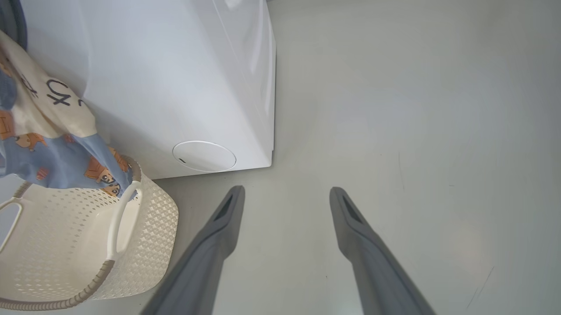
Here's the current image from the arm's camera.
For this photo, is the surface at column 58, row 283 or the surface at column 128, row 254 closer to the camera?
the surface at column 128, row 254
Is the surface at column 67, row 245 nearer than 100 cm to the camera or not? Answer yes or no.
yes
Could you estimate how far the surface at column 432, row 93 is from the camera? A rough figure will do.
43 cm
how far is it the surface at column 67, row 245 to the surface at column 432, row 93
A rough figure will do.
82 cm
